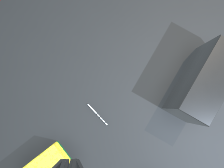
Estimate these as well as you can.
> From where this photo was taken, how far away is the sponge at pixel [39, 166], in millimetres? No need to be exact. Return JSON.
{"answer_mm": 258}
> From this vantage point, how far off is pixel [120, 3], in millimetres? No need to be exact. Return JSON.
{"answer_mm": 345}
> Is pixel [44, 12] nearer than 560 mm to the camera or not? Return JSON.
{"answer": true}
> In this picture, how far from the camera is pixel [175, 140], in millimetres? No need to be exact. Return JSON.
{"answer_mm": 321}
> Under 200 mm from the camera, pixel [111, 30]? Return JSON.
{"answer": false}
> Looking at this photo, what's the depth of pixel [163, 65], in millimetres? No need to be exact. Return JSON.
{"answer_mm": 337}
